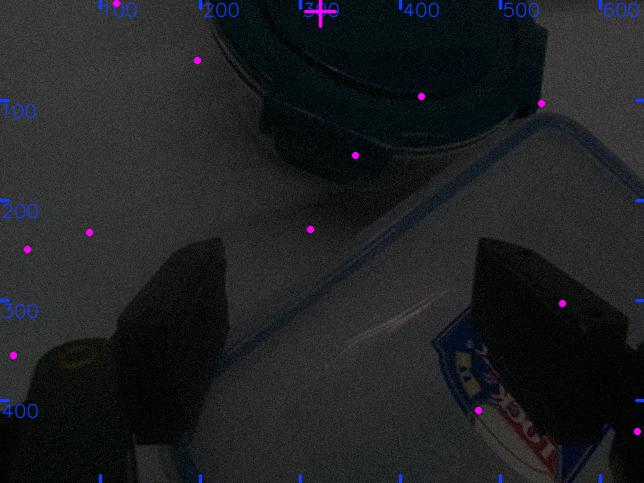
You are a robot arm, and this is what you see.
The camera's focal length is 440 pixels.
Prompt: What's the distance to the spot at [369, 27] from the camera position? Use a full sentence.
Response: Along the camera's viewing axis, the spot at [369, 27] is 18.0 cm out.

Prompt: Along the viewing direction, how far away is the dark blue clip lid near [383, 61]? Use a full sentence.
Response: As far as I can tell, the dark blue clip lid near [383, 61] is 17.4 cm from the camera.

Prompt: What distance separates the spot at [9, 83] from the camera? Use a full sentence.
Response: The depth at the spot at [9, 83] is 21.0 cm.

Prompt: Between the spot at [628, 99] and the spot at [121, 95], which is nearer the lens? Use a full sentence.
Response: Between the spot at [121, 95] and the spot at [628, 99], the lens is nearest to the spot at [121, 95].

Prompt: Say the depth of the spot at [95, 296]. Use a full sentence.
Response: Seen from the camera, the spot at [95, 296] lies at a depth of 18.0 cm.

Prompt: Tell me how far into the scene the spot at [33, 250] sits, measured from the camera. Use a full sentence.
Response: The depth of the spot at [33, 250] is 18.2 cm.

